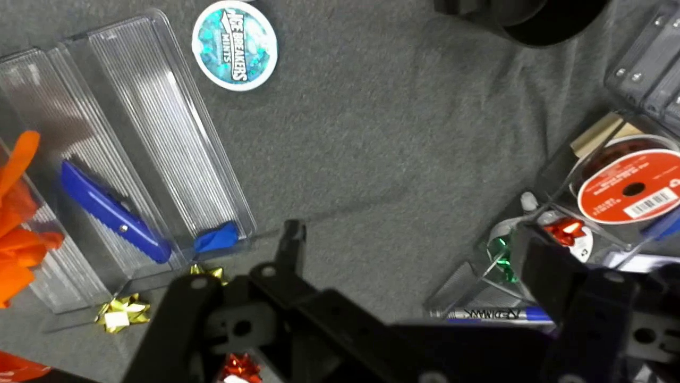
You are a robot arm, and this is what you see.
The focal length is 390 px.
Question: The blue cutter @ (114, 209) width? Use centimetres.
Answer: The blue cutter @ (114, 209): about 3 centimetres.

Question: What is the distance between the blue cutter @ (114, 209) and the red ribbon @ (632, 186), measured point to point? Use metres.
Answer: Straight line: 0.54 metres.

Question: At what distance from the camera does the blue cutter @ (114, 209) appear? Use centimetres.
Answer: It's 43 centimetres away.

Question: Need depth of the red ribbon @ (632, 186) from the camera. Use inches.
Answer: I'd say 15 inches.

